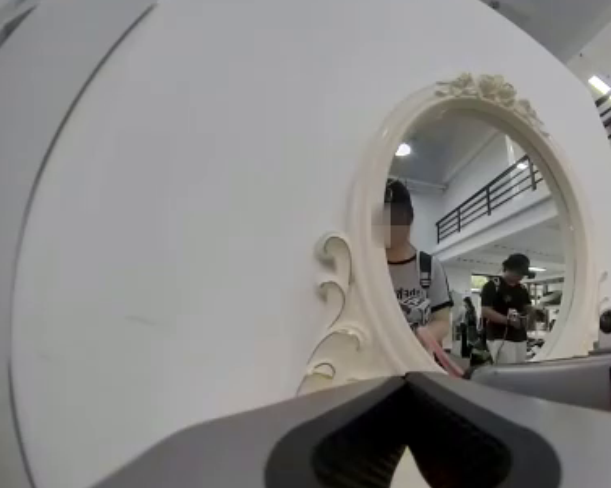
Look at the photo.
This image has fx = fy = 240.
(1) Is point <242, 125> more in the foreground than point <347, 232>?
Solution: no
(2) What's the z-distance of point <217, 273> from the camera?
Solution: roughly 368 mm
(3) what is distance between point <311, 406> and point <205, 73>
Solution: roughly 636 mm
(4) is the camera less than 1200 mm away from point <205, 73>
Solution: yes
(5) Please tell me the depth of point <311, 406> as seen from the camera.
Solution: roughly 76 mm
